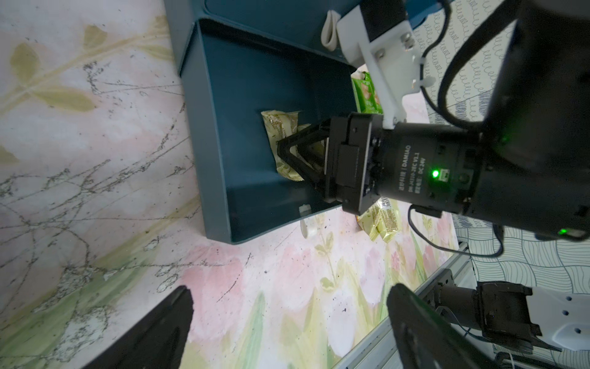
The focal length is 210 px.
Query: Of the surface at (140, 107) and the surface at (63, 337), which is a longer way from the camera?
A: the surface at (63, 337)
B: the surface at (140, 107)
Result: B
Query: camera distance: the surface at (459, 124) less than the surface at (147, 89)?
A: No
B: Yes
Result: B
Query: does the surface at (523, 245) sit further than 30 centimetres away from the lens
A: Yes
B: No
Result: A
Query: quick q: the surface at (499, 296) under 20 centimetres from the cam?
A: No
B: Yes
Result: A
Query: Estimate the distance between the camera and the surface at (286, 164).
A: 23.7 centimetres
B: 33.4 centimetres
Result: A
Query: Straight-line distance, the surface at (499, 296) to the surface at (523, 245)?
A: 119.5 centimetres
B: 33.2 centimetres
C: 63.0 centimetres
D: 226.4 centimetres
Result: B
